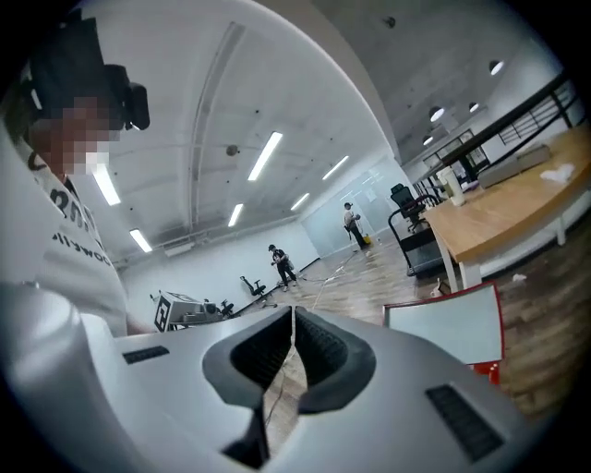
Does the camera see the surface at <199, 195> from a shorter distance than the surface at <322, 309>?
No

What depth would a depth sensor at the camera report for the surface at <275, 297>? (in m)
4.25 meters

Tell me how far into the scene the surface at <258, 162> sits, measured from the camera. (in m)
2.46 meters

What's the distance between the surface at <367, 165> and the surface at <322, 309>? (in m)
5.31 meters

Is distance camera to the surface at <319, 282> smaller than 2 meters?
No

